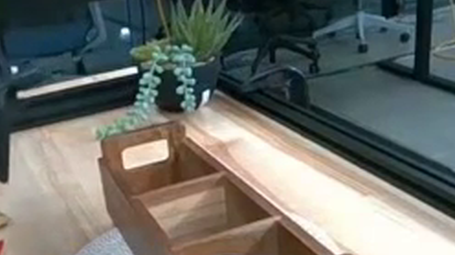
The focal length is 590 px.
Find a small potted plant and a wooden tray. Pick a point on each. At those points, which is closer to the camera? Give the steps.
Small potted plant: pixel (177, 59), depth ≈ 69.2 cm
Wooden tray: pixel (189, 213), depth ≈ 41.6 cm
Comparison: 41.6 < 69.2
Closer: wooden tray
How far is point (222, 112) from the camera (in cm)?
71.4
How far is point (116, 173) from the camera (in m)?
0.44
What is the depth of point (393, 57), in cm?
372.1
